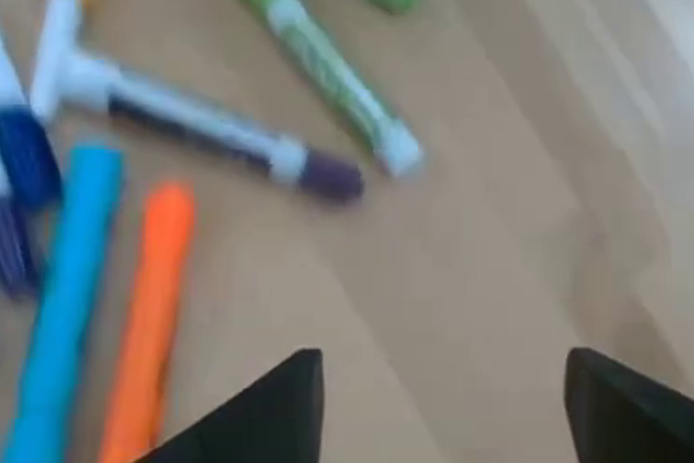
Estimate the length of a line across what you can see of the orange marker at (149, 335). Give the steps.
Physical size ≈ 1.8 cm
Edge pixels: (123, 330), (174, 340)
Size in pixels = sqrt((174 - 123)^2 + (340 - 330)^2) = 52 px
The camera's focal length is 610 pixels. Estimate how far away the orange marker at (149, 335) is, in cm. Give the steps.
Distance = focal length * physical size / size in pixels = 610 * 1.8 / 52 = 21.1 cm
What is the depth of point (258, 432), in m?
0.070
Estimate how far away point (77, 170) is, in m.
0.220
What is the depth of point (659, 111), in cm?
36.7
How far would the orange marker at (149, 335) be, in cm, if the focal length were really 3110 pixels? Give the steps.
Distance = focal length * physical size / size in pixels = 3110 * 1.8 / 52 = 107.7 cm
